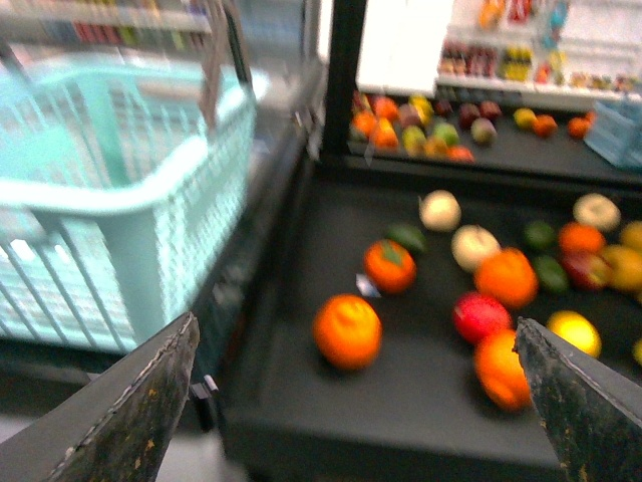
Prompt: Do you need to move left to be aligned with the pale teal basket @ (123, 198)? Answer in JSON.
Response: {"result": true}

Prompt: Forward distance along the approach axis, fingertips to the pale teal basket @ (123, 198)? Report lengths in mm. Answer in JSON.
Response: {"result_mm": 143}

